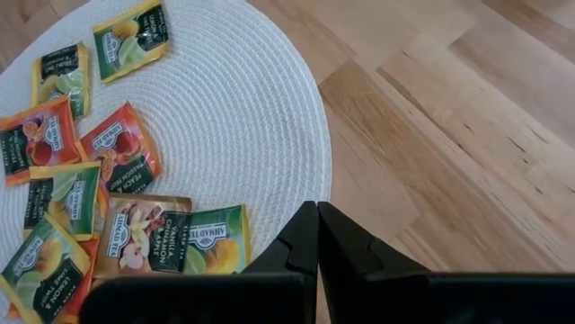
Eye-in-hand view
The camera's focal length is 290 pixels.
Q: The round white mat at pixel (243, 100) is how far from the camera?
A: approximately 9.0 inches
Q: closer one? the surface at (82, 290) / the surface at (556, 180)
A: the surface at (556, 180)
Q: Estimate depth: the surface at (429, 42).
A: approximately 8.2 inches
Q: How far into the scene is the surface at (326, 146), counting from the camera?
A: approximately 8.1 inches
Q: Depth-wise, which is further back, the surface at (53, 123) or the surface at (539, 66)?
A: the surface at (53, 123)
